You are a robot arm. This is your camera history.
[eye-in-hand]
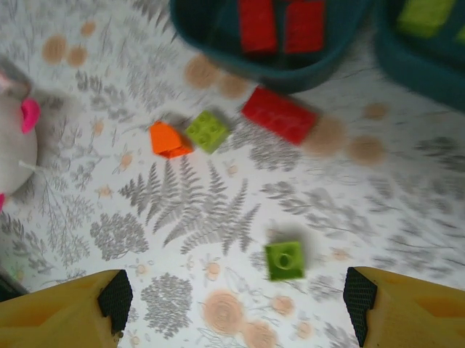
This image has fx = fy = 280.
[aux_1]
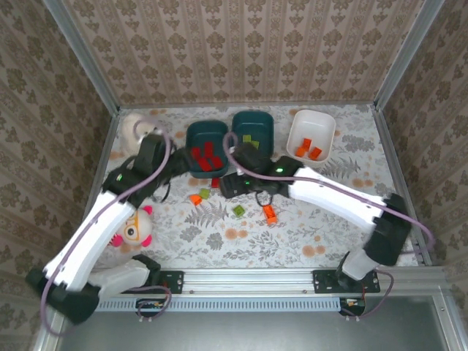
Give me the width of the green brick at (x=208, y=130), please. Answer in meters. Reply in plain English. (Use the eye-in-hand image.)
Roughly 0.035m.
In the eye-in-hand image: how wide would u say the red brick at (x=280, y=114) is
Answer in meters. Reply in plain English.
0.034m, roughly.
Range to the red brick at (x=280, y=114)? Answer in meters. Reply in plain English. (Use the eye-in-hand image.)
0.264m, roughly.
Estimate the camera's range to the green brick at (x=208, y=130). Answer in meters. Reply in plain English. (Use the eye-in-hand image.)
Somewhere near 0.280m.
